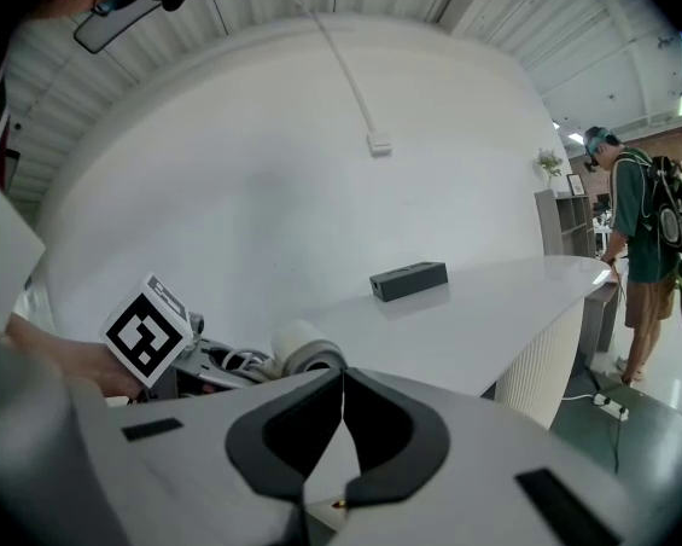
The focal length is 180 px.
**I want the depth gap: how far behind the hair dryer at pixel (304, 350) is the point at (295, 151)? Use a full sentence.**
Compared with the hair dryer at pixel (304, 350), the point at (295, 151) is farther from the lens by 18.1 inches.

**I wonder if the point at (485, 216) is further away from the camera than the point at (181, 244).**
yes

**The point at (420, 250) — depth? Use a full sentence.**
Along the camera's viewing axis, the point at (420, 250) is 28.0 inches out.

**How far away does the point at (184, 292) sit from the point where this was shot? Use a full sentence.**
Seen from the camera, the point at (184, 292) lies at a depth of 24.6 inches.

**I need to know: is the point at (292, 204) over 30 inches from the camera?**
no

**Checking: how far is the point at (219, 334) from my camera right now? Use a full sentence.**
From where the picture was taken, the point at (219, 334) is about 25.8 inches away.

